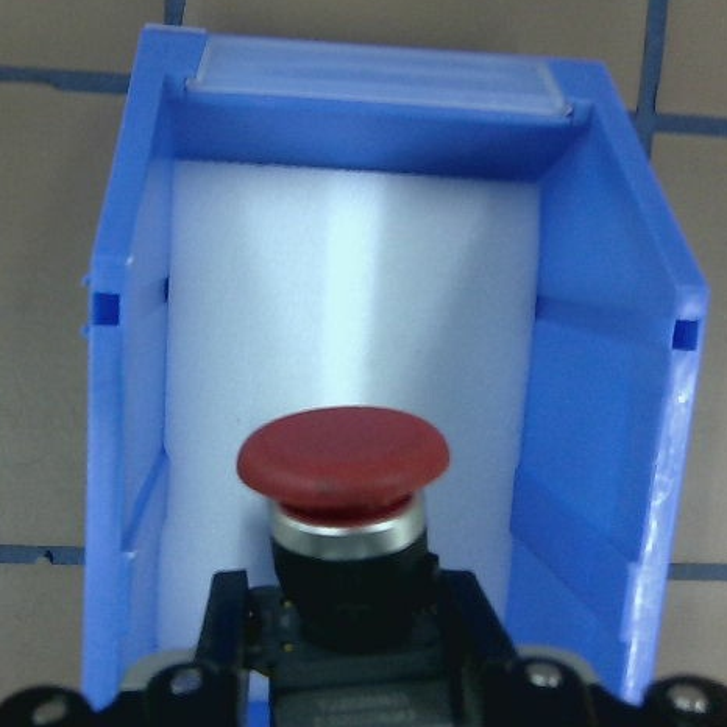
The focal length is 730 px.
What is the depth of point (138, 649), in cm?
28.7
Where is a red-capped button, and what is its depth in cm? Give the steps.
Pixel: (343, 465)
Endpoints: (239, 473), (448, 457)
Apparent size = sqrt((448 - 239)^2 + (473 - 457)^2) = 210 px
Real size: about 4.3 cm
Depth = focal length * real size / apparent size = 730 * 4.3 / 210 = 14.9 cm
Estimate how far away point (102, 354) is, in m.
0.23
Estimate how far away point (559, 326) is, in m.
0.32
